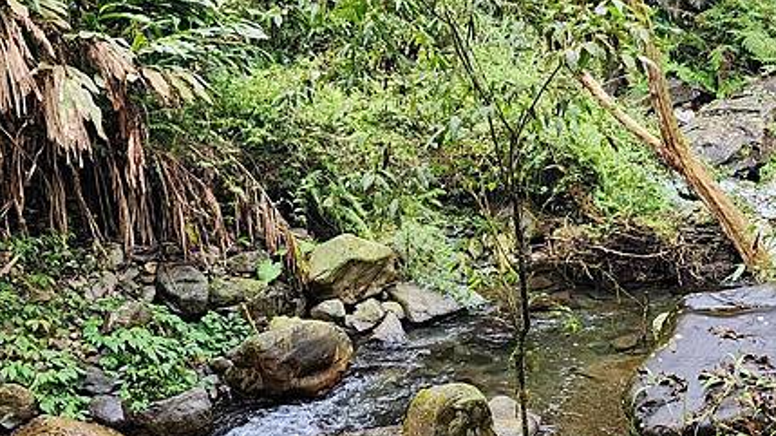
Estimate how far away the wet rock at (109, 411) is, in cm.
579.3
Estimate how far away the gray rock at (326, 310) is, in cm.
748.0
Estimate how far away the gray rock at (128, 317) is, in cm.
653.5
